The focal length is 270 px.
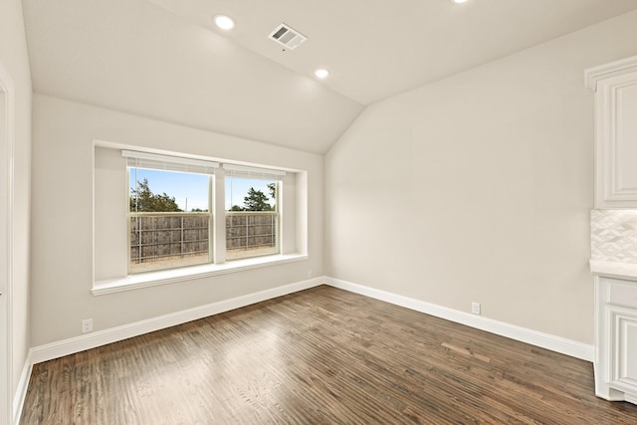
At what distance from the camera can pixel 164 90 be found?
2.86 metres

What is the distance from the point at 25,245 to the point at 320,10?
3.11 m

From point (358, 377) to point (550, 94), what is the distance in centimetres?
325

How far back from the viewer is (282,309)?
3.79m

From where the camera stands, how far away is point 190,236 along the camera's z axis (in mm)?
3805

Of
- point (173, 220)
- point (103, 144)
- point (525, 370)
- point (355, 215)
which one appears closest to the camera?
point (525, 370)

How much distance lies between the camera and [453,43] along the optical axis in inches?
107

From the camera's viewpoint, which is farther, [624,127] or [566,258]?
[566,258]

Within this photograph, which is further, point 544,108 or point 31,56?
point 544,108

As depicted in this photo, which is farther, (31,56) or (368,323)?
(368,323)

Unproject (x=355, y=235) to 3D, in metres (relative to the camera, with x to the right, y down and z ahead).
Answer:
(0.63, 0.39, 4.52)

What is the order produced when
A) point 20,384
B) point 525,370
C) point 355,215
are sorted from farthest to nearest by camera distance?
point 355,215 > point 525,370 > point 20,384

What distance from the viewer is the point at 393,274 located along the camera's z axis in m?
3.98

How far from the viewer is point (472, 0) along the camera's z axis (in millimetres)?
2176

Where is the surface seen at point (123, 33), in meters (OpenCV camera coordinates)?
(-1.66, -1.53, 2.29)

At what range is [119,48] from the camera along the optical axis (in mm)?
2381

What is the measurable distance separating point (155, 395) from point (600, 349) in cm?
334

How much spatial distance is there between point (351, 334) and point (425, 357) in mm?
800

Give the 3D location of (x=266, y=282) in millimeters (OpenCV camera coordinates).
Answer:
(-822, 1096, 4207)

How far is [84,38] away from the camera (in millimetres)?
2236

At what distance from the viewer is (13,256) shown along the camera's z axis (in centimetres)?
172

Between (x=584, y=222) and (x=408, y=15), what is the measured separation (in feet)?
8.17

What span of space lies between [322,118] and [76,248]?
11.3ft
